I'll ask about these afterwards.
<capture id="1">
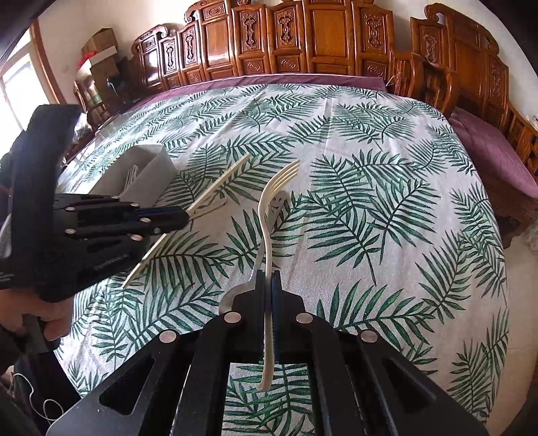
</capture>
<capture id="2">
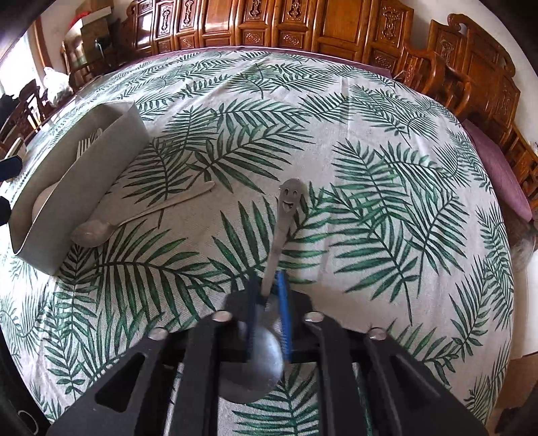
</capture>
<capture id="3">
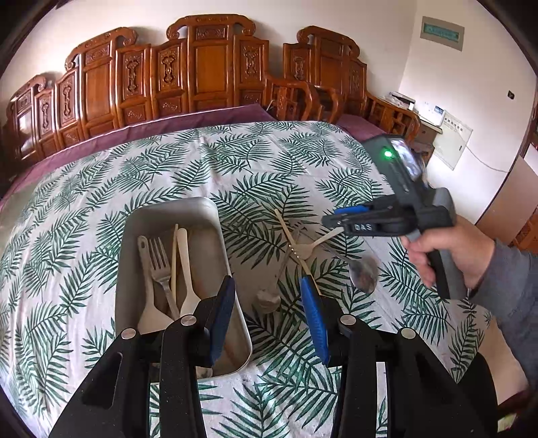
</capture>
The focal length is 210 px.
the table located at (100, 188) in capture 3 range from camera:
33 cm
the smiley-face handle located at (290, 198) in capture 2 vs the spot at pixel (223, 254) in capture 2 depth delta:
2 cm
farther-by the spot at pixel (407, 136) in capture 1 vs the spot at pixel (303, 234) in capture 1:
7 cm
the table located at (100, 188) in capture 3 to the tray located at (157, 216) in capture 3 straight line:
24 cm
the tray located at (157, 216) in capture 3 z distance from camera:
25 cm
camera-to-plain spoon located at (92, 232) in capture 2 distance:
14 cm
